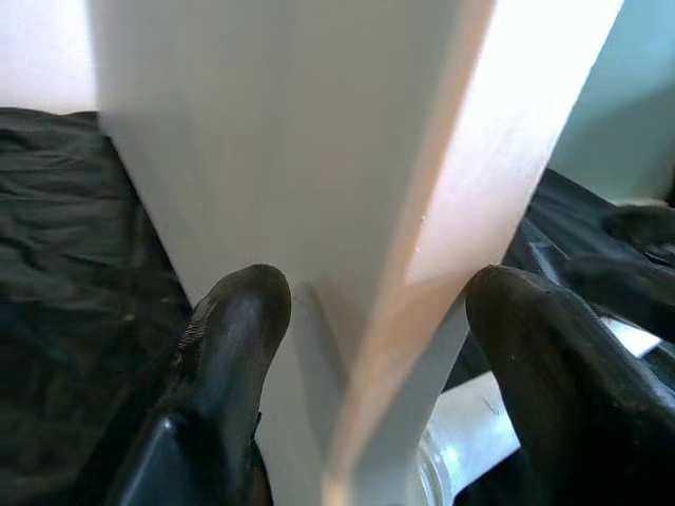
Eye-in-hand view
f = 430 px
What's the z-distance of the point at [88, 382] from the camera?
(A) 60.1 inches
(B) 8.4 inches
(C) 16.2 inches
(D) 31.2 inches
(B)
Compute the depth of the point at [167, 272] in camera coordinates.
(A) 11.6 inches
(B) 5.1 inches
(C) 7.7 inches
(A)
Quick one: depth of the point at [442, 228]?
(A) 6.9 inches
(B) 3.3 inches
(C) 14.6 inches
(B)
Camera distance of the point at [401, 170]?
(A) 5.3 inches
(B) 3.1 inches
(B)
